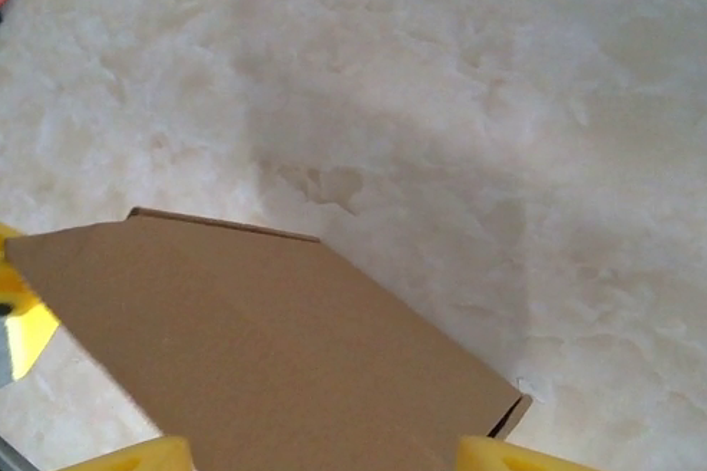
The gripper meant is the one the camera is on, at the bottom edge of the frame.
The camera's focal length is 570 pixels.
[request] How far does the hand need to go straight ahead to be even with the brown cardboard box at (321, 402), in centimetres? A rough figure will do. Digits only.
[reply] 6
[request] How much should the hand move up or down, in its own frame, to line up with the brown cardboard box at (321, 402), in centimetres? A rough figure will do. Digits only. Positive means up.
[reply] -4
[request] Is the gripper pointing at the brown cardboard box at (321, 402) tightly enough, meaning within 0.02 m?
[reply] no
